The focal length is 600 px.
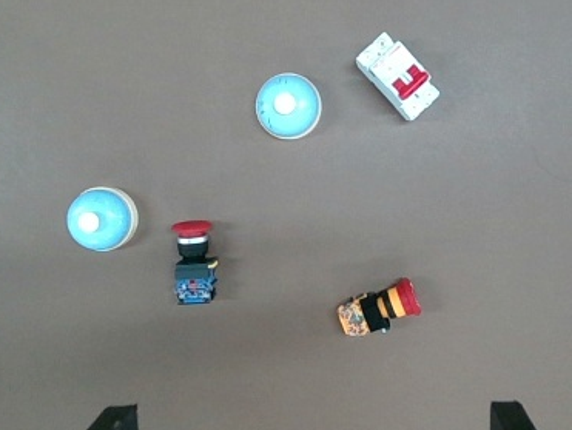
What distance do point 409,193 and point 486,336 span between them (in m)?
0.167

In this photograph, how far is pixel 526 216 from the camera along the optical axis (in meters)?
0.576

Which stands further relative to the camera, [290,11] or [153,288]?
[153,288]

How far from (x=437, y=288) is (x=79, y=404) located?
1.269 feet

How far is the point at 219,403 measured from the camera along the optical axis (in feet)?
2.065

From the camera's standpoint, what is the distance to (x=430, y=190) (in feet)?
1.918

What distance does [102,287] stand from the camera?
24.85 inches

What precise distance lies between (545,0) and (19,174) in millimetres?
552

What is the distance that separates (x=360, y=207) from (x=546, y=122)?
0.204 metres

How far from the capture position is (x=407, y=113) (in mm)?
543

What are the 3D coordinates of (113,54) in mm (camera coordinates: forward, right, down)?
(607, -169, -159)

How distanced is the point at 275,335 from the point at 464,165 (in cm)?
25.7

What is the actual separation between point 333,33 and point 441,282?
10.68 inches

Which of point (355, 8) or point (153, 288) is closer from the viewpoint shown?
point (355, 8)

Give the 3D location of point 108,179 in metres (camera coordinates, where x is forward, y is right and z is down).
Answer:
(0.620, -0.176, -0.036)

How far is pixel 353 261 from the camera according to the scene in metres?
0.600

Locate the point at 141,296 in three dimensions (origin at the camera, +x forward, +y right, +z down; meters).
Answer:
(0.628, -0.145, 0.083)

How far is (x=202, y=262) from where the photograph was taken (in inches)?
23.20

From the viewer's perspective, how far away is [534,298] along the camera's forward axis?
583 millimetres

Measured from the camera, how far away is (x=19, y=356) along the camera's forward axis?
0.648 meters

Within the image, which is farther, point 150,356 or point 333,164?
point 150,356
